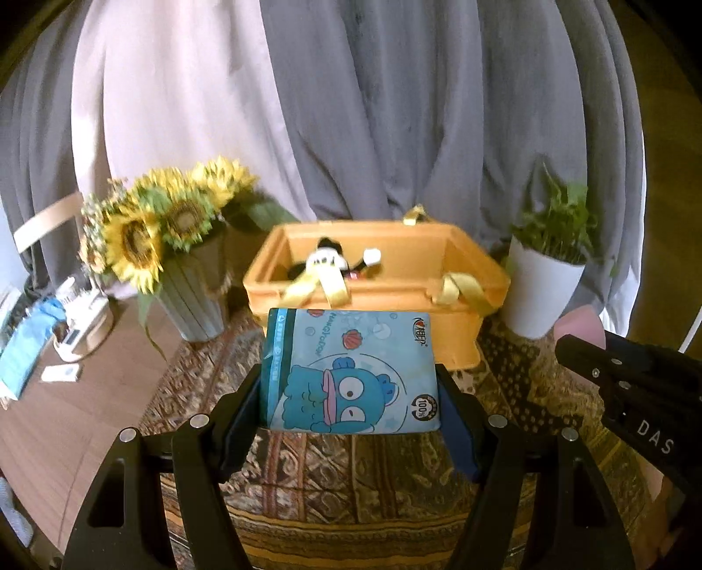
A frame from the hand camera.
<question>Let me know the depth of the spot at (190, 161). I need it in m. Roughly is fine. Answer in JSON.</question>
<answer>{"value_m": 0.38}</answer>
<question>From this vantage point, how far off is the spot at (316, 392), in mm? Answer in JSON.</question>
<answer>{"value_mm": 97}</answer>
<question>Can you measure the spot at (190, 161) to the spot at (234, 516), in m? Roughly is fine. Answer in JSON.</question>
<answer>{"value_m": 0.53}</answer>
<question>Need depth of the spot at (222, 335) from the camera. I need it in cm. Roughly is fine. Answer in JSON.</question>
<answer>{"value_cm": 41}</answer>
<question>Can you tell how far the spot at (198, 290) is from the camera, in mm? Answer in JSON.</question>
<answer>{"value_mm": 338}</answer>
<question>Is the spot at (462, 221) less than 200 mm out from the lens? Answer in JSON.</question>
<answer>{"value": false}</answer>
